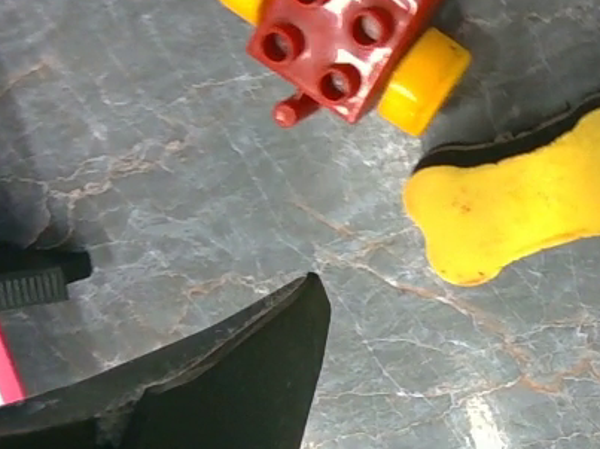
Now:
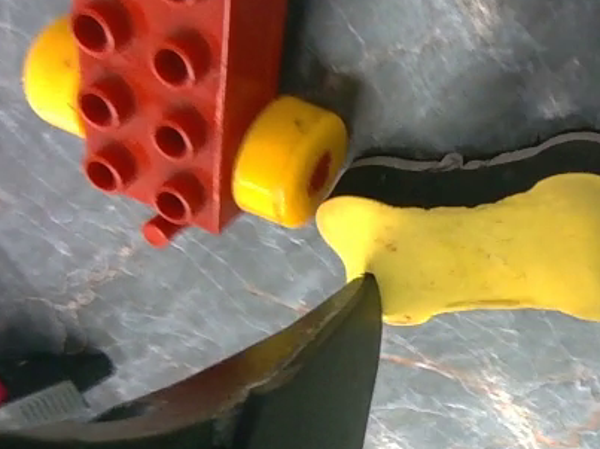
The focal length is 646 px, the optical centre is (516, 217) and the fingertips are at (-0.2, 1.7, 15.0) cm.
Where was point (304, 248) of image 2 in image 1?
[372, 171]
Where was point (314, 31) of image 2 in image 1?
out of view
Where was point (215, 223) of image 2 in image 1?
[354, 113]
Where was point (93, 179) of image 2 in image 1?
[262, 47]
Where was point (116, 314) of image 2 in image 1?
[126, 210]
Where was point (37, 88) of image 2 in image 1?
out of view
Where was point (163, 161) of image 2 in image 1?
[346, 44]
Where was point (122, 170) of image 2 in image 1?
[298, 45]
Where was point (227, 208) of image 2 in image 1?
[370, 103]
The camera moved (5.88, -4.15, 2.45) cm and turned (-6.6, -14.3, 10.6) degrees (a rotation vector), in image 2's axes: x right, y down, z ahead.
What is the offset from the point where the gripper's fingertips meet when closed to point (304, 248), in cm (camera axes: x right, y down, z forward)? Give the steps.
Match in image 1: (372, 171)
Lens distortion: small
Without the rotation = (372, 171) rotated by (6.6, 14.3, -10.6) degrees = (521, 110)
Disparity in x = 521 - 304 = 217 px
Pixels from centre = 521 - 516 = 5 px
Depth = (focal length * move right - pixels from centre * move ahead) / disparity = (646 * 5.88 - 5 * 2.45) / 217 = (3798.48 - 12.25) / 217 = 3786.23 / 217 = 17.4 cm
Right of the camera = (x - centre x) * depth / focal length = (304 - 516) * 17.4 / 646 = -5.7 cm
Down from the camera = (y - centre y) * depth / focal length = (248 - 217) * 17.4 / 646 = 0.8 cm
From the fingertips = (right, down, depth) - fingertips = (-5.7, 0.8, 17.4) - (-0.2, 1.7, 15.0) = (-5.5, -0.9, 2.4) cm
Would the fingertips close on that exact spot? no
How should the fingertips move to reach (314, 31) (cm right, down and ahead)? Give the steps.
Match in image 1: out of view, so can't triangulate
Depth by eye: about 13.8 cm
Right of the camera = (x - centre x) * depth / focal length = (314 - 516) * 13.8 / 646 = -4.3 cm
Down from the camera = (y - centre y) * depth / focal length = (31 - 217) * 13.8 / 646 = -4.0 cm
From the fingertips = (right, down, depth) - fingertips = (-4.3, -4.0, 13.8) - (-0.2, 1.7, 15.0) = (-4.1, -5.7, -1.2) cm
Would the fingertips close on that exact spot? no
